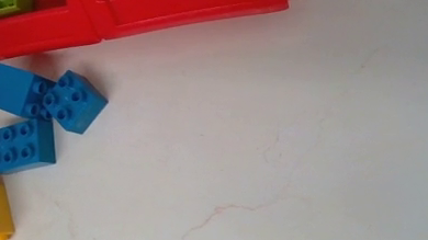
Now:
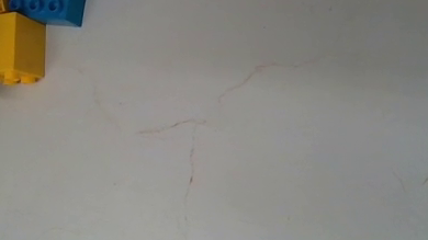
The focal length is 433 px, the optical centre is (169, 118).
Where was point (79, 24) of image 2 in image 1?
[53, 161]
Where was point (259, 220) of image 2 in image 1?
out of view
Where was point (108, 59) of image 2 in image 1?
[81, 195]
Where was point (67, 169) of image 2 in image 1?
out of view
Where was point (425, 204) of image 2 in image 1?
out of view
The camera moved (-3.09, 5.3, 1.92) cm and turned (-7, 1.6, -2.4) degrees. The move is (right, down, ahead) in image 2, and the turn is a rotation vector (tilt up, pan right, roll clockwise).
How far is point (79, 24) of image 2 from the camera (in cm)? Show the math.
Match in image 1: (53, 161)
Lens distortion: small
Without the rotation = (53, 161) rotated by (7, -1.6, 2.4) degrees = (40, 103)
Parallax in y = 103 - 24 = 79 px
Pixels from centre = 103 - 118 = -15 px
Depth = (focal length * move down - pixels from centre * move ahead) / parallax = (433 * 5.3 - (-15) * 1.92) / 79 = (2294.9 - (-28.8)) / 79 = 2323.7 / 79 = 29.4 cm
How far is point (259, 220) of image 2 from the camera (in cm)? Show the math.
Match in image 1: out of view, so can't triangulate
Estimated depth: about 24.1 cm
